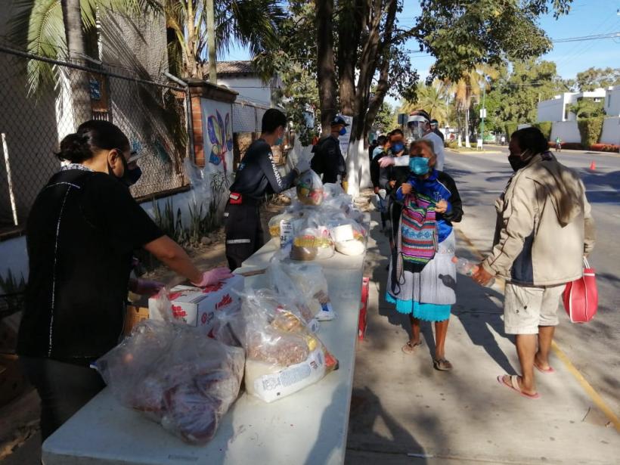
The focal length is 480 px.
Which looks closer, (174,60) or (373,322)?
(373,322)

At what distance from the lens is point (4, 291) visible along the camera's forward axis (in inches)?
164

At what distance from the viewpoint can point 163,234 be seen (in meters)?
1.86

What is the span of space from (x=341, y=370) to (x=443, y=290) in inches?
72.7

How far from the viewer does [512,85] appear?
230 ft

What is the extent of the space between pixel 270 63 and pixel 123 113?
5.17 m

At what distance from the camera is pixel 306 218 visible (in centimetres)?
400

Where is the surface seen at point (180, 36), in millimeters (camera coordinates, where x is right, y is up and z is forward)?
(-3560, 5376, 13141)

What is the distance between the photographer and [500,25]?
12086 mm

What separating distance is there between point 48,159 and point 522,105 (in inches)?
2861

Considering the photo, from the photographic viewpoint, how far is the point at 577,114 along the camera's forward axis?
50.8 metres

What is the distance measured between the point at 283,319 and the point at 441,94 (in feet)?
207

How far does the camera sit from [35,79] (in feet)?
21.9

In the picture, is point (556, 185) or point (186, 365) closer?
point (186, 365)

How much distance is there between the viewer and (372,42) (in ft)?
38.1

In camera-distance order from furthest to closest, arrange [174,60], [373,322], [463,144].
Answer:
[463,144] > [174,60] > [373,322]

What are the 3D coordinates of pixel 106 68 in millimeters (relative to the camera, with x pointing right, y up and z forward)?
(-3691, 2983, 8703)

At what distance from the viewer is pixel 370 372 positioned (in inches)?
147

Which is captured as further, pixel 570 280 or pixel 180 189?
pixel 180 189

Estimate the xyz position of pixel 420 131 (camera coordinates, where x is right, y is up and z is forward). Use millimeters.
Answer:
(1621, 1482, 7004)

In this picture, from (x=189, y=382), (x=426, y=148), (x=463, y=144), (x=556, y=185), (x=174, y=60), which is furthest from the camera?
(x=463, y=144)

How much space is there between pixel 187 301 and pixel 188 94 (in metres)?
6.88

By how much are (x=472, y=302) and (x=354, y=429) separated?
105 inches
